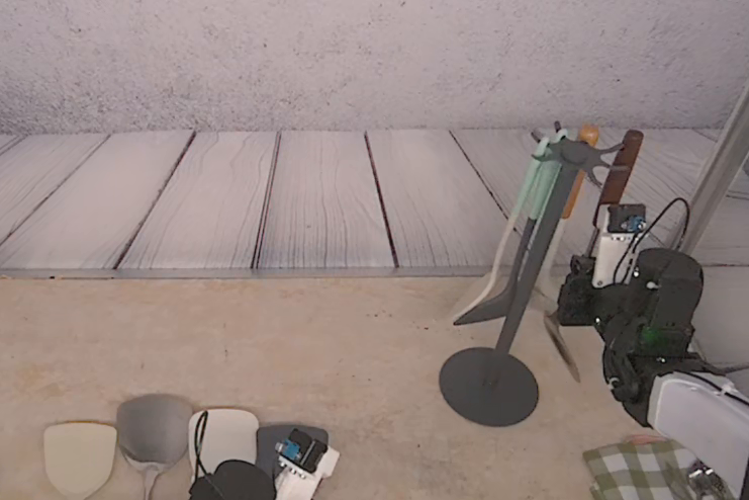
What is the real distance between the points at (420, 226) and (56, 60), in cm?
59.3
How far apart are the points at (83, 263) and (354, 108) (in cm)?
51.3
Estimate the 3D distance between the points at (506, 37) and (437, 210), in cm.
28.0
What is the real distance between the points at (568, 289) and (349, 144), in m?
0.395
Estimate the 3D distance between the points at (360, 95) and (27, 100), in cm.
45.6
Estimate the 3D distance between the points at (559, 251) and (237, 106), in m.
0.467
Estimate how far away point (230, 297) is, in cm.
121.3
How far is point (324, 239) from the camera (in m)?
1.230
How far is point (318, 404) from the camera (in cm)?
107.3
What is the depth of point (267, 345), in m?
1.145
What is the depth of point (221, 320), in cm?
117.1
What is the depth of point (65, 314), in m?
1.195
